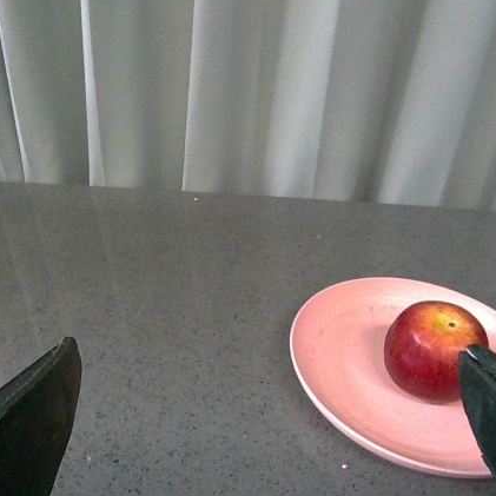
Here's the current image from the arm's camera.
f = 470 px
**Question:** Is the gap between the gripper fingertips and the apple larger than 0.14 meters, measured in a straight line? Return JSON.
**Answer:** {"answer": true}

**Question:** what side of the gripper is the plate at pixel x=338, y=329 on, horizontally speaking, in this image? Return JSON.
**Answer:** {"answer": "right"}

